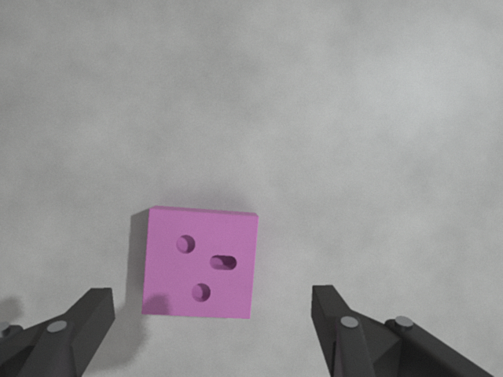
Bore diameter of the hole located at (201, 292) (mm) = 12
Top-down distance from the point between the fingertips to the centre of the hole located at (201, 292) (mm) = 29
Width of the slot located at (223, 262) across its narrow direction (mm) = 9
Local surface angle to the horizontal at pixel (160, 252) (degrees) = 0
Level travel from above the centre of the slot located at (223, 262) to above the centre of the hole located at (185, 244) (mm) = 25
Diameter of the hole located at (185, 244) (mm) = 11
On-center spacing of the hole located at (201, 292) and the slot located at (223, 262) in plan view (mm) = 23
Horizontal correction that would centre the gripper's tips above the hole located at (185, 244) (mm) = 18
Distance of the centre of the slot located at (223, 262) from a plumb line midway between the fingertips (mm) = 11
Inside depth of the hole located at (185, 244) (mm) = 7
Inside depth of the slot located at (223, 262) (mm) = 12
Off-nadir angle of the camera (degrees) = 6
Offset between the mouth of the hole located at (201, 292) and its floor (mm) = 7
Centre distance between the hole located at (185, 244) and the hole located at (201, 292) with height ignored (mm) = 31
